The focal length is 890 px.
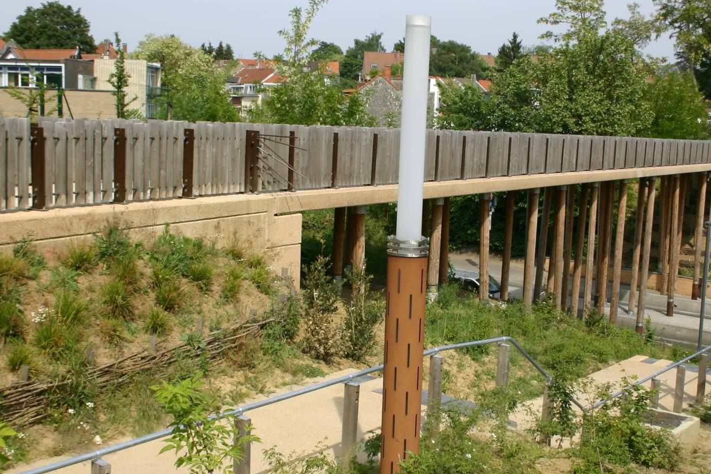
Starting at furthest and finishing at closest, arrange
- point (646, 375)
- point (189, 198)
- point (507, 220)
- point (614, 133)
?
point (614, 133) > point (507, 220) > point (646, 375) > point (189, 198)

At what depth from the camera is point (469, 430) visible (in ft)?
24.3

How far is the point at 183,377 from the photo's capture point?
884 cm

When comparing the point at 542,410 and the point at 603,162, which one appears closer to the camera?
the point at 542,410

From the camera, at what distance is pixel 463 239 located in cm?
4433

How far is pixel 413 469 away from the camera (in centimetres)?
577

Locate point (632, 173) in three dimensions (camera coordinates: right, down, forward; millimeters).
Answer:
(8113, -1858, 25665)

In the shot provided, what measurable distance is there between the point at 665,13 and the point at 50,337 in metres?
48.1

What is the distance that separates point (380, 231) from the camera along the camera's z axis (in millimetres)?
29400

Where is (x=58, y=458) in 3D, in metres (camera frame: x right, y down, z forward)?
(-2.44, 1.83, 7.40)

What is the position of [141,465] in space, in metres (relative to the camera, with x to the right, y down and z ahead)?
(-1.72, 1.84, 7.21)

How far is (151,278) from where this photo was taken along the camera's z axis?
9987 millimetres

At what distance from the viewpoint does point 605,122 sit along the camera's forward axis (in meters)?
37.0

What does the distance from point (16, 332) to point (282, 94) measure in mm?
18540

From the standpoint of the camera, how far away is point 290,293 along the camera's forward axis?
451 inches

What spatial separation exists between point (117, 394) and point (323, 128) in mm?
6319

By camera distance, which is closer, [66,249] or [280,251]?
[66,249]

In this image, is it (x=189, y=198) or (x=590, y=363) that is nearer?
(x=189, y=198)

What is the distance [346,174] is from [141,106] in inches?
1081

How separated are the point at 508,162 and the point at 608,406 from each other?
12.5 m

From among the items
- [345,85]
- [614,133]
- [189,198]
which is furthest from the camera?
[345,85]

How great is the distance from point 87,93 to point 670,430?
2497 centimetres

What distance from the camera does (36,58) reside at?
2181 inches
